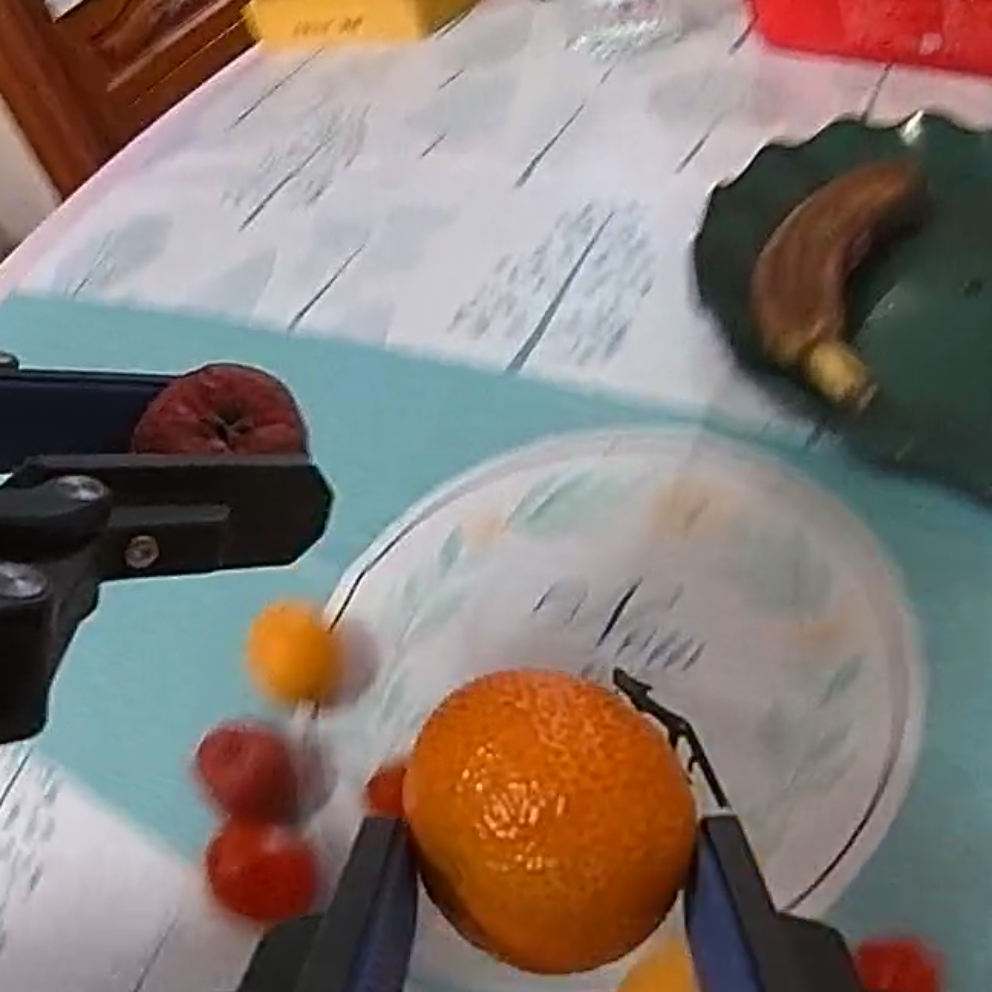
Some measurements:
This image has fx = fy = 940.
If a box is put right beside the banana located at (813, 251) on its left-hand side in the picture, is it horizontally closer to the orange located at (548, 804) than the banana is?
Yes

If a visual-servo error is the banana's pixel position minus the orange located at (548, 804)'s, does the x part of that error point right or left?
Right

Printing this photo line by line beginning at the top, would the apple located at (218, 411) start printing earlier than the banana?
No

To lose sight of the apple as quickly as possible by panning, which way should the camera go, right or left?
Right

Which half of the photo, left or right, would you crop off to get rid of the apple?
Left

